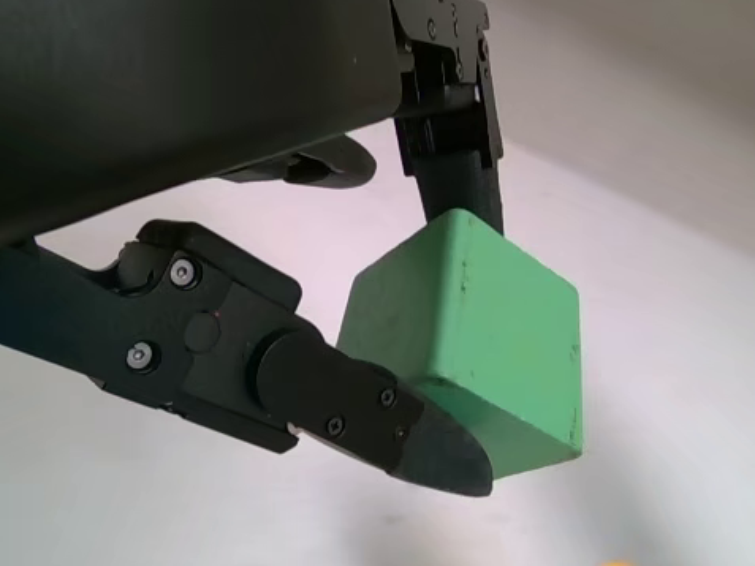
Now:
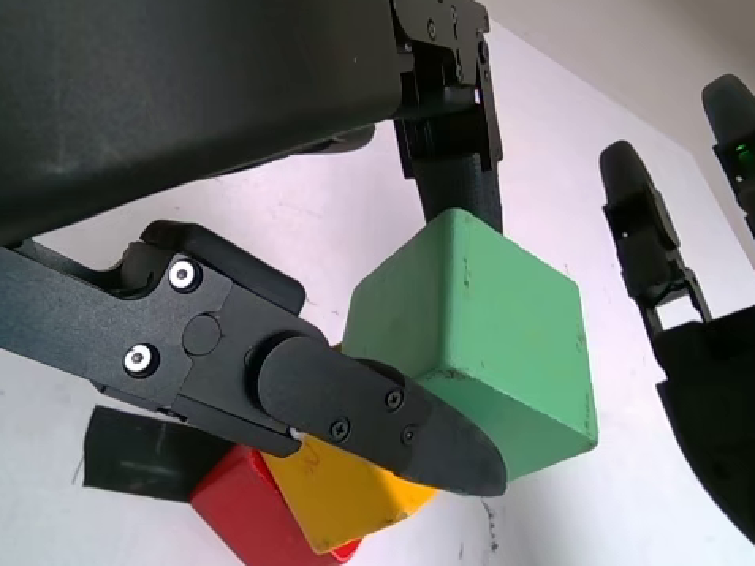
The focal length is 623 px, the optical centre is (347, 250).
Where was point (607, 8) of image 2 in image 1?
[726, 196]
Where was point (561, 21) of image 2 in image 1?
[680, 211]
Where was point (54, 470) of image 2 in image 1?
out of view
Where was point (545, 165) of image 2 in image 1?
[683, 357]
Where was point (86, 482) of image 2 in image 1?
out of view
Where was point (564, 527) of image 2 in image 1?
out of view
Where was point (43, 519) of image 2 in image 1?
out of view
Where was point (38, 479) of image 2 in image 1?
out of view
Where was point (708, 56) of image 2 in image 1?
out of view
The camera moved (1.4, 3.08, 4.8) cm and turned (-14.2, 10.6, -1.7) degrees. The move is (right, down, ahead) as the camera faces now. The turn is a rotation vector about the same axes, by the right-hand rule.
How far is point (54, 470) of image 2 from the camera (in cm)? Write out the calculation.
In image 1: out of view, so can't triangulate
Depth: about 19.8 cm
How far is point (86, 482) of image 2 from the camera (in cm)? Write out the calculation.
In image 1: out of view, so can't triangulate
Depth: about 20.0 cm
